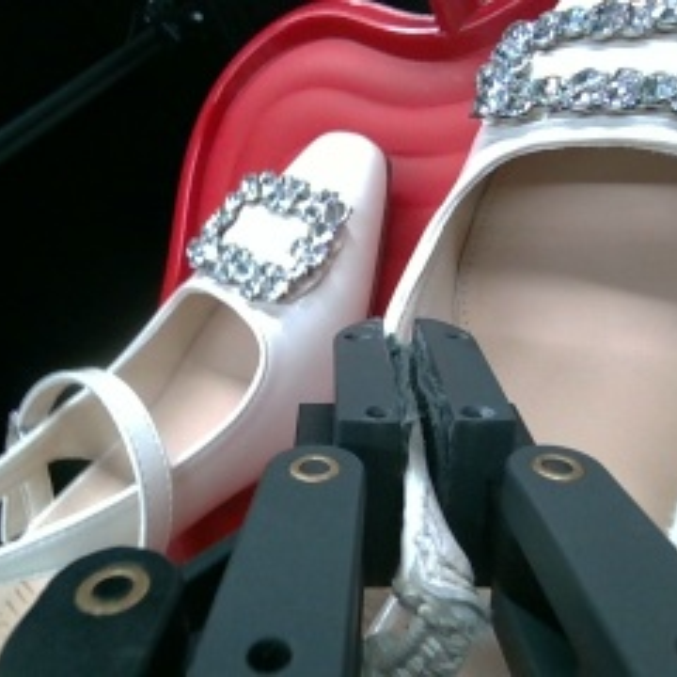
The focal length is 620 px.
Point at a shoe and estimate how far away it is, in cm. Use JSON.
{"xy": [176, 418], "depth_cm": 21.8}
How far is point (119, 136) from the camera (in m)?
1.137
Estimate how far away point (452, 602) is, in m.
0.077
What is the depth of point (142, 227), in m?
1.203
